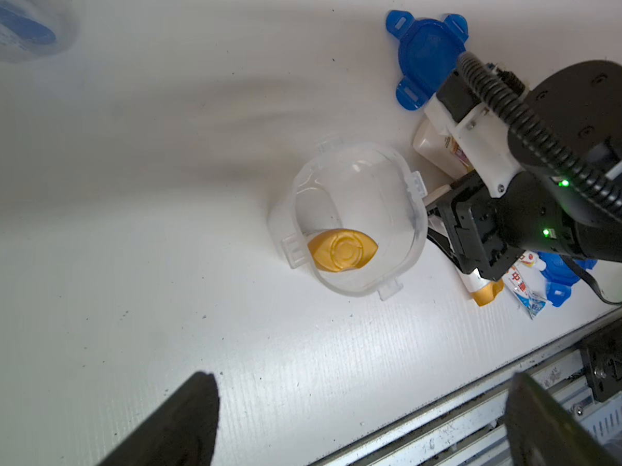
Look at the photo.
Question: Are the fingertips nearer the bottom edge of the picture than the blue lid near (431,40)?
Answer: Yes.

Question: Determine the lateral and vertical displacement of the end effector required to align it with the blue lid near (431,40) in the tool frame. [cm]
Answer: Right 7.6 centimeters, up 5.7 centimeters.

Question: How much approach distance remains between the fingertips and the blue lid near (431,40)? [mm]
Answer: 346 millimeters.

